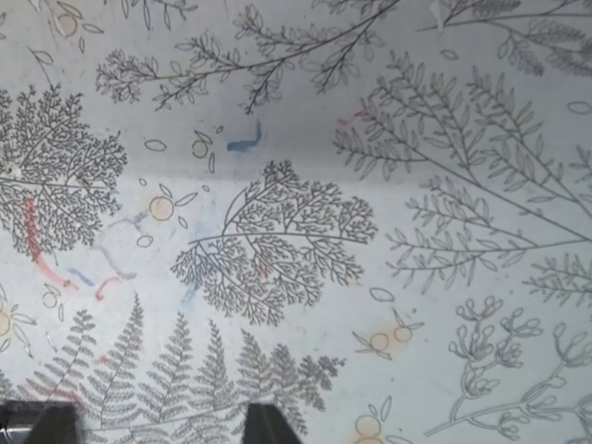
For this image, determine the depth of the spot at pixel column 492, row 238. Answer in cm.
Answer: 20.1 cm
Can you tell how far the spot at pixel column 234, row 151 is from the camera (cm)?
Answer: 17.4 cm
Depth reading at the spot at pixel column 238, row 135 (cm)?
Answer: 17.3 cm
